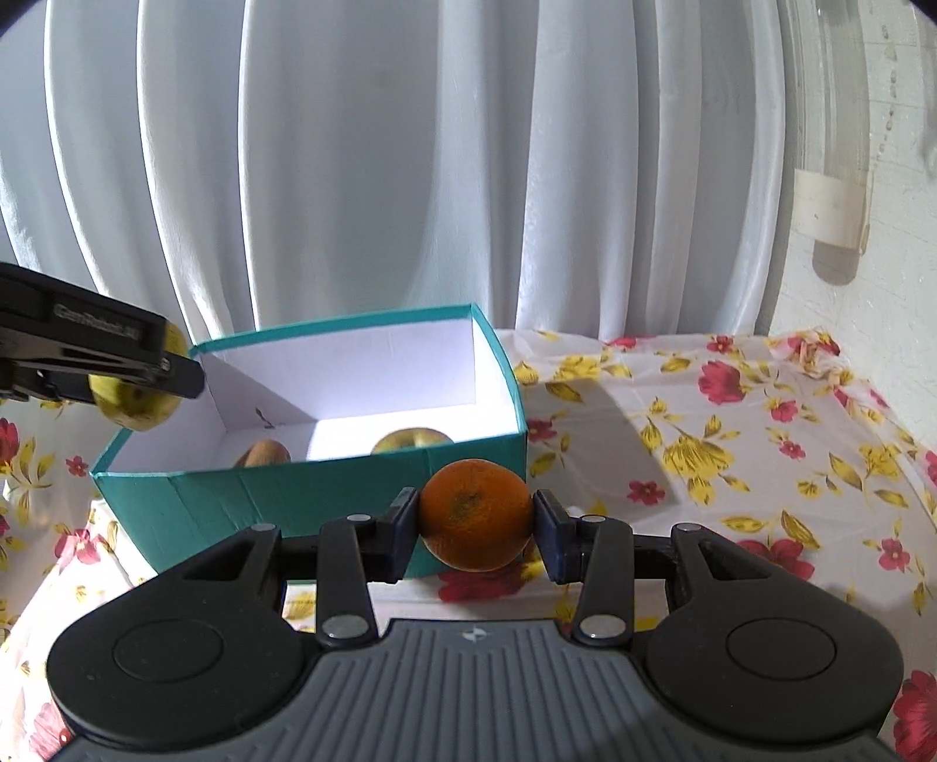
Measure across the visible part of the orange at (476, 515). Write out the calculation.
Actual span: about 3.2 cm
Edge pixels: (476, 459), (476, 571)
Span in the image = 571 - 459 = 112 px
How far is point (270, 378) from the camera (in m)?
0.402
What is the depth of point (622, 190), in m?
0.464
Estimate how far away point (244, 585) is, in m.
0.062
